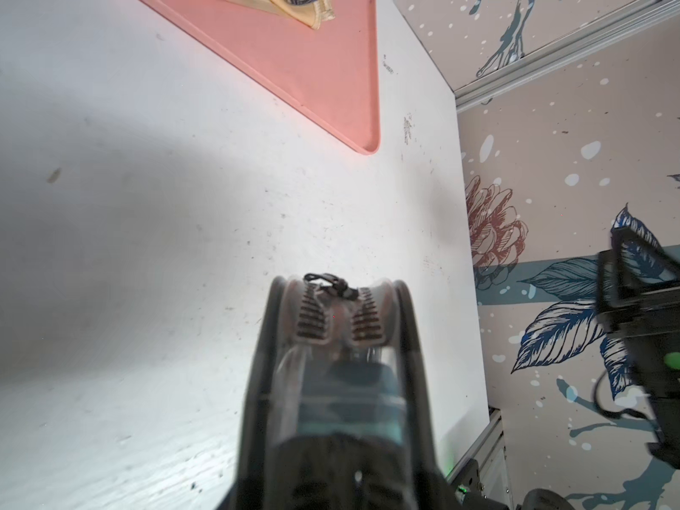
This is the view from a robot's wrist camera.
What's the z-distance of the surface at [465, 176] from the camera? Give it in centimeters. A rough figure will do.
76
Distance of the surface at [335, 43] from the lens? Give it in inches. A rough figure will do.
13
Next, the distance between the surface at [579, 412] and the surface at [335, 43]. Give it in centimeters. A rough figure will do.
74
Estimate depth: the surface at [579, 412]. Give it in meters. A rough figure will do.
0.57
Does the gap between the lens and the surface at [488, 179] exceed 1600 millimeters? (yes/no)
no
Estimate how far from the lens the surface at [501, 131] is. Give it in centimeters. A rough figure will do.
71
